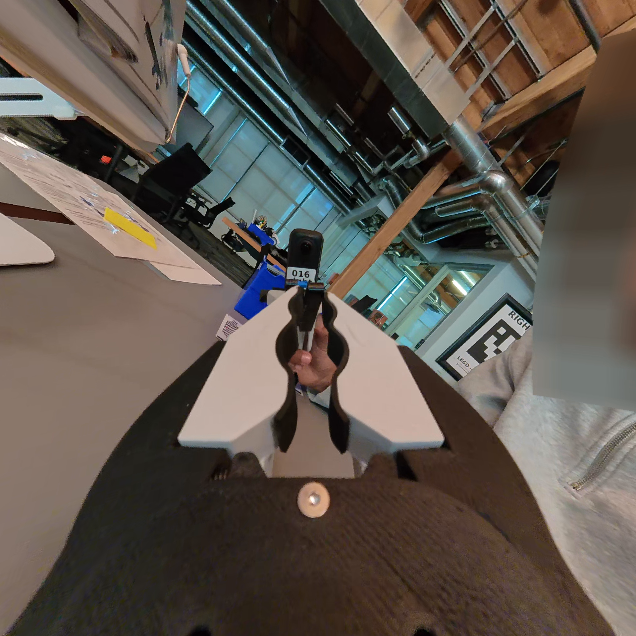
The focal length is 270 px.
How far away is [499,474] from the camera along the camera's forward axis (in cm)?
5.8

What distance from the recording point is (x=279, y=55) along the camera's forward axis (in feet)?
12.99

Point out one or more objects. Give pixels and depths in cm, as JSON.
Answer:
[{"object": "grey tabletop", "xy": [86, 344], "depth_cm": 17.7}]

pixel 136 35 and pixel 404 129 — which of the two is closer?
pixel 136 35

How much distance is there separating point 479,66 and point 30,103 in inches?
147.66

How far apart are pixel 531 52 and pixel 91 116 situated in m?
3.43

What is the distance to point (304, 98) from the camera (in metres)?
4.07

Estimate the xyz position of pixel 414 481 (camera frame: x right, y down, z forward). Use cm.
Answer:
(2.1, 3.6, 5.8)

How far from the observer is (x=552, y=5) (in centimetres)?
193.2

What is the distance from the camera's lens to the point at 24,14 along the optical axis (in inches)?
3.35

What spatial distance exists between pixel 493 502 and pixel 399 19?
10.294 ft

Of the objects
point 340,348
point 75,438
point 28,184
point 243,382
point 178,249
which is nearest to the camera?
point 243,382

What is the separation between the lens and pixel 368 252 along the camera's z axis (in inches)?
118.06

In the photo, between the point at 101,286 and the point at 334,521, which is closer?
the point at 334,521

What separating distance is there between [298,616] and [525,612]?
3.2 cm

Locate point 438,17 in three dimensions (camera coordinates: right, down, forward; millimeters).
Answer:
(1120, -2786, 2475)

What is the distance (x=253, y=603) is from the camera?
39 millimetres

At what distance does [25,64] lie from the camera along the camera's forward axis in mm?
113
